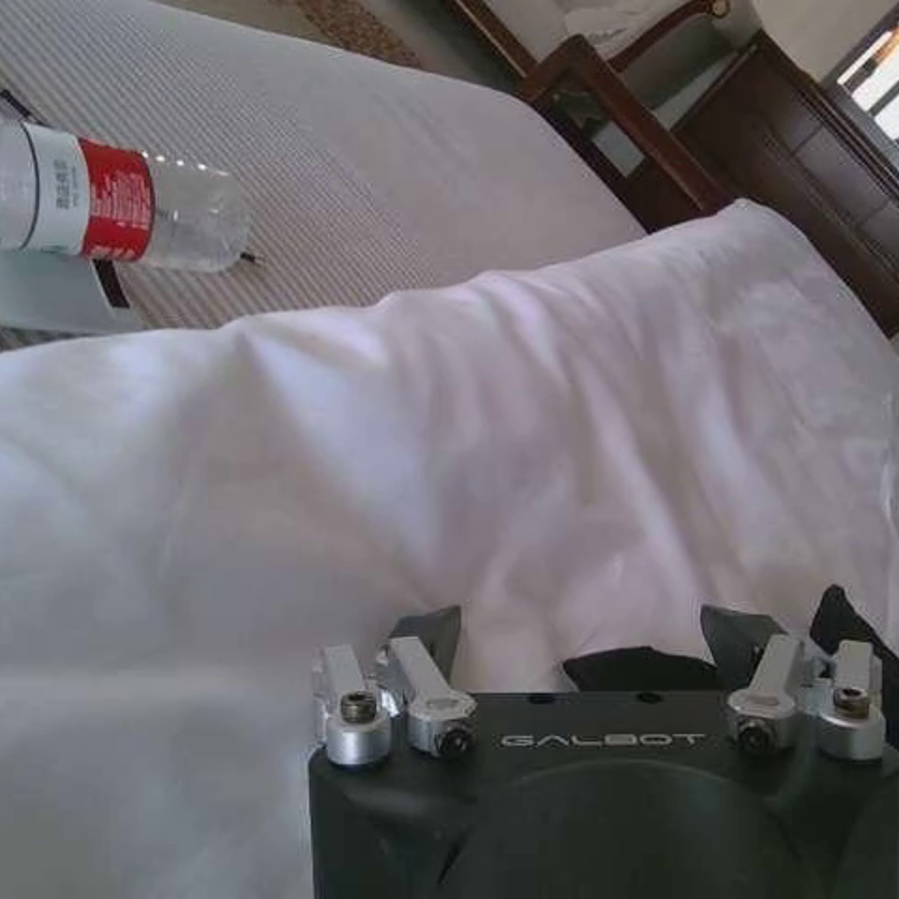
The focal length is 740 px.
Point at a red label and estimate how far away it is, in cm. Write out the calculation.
Location: (118, 176)
Opposite edges: (116, 148), (118, 258)
Apparent span = sqrt((118 - 116)**2 + (258 - 148)**2) = 110 px
Real span ~ 5.8 cm
Depth = focal length * real span / apparent span = 740 * 5.8 / 110 = 39.0 cm
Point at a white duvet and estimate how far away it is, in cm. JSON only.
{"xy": [594, 448], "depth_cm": 32.4}
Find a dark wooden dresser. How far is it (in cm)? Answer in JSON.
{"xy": [772, 139], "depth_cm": 271.7}
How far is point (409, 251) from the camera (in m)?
0.705
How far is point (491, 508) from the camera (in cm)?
24.8
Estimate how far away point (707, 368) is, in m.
0.504
